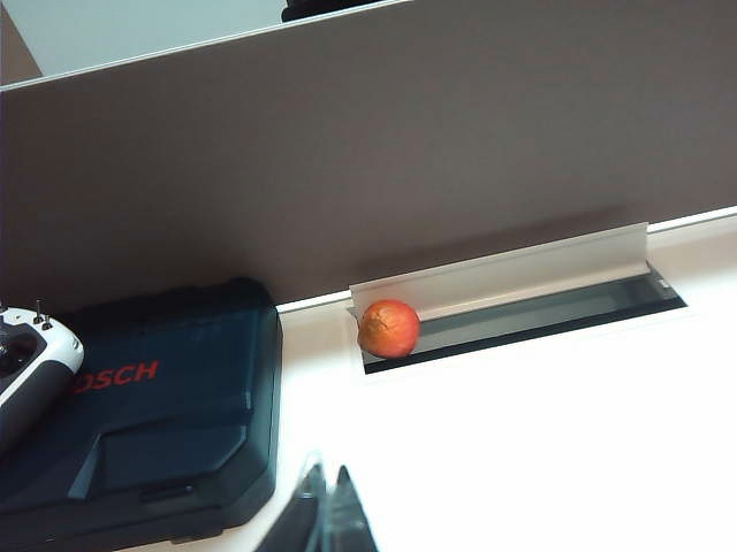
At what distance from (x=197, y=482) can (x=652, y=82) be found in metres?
0.591

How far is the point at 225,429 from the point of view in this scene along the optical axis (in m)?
0.459

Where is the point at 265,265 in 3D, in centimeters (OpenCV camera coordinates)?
(-13.9, -1.5, 64.4)

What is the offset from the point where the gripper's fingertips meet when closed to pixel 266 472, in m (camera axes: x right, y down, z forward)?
(-0.093, 0.140, 0.385)

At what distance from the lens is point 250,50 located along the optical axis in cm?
48.9

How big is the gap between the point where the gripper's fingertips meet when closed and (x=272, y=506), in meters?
0.446

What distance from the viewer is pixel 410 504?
47.0 centimetres

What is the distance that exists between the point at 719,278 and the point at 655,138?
0.182 m

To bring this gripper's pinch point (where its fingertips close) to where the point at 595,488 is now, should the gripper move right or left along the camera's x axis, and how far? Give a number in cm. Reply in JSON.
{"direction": "right", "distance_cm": 19.6}

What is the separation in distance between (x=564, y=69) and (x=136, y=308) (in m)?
0.546

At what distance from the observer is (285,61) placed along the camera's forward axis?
19.61 inches

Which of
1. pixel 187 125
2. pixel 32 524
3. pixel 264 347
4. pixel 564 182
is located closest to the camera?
pixel 32 524

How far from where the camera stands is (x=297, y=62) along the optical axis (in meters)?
0.500

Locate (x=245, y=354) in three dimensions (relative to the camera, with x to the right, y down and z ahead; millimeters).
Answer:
(-134, 78, 528)

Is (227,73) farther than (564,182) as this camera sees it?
No

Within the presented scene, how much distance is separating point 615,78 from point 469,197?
193 millimetres

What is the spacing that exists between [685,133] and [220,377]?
576 millimetres

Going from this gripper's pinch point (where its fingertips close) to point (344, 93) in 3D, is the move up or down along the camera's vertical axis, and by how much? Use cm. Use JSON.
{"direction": "up", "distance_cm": 22.2}

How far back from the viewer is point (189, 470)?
0.433 m

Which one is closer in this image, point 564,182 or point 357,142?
point 357,142

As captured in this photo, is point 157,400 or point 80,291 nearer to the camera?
point 157,400

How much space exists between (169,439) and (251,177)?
0.910 feet

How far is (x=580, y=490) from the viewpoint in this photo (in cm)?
45.3

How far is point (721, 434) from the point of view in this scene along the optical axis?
0.470 meters

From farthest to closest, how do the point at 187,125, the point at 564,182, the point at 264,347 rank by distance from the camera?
the point at 564,182 > the point at 264,347 > the point at 187,125

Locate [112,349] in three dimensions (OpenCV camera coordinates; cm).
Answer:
(-28.9, 7.8, 57.1)

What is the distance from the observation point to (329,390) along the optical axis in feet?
1.939
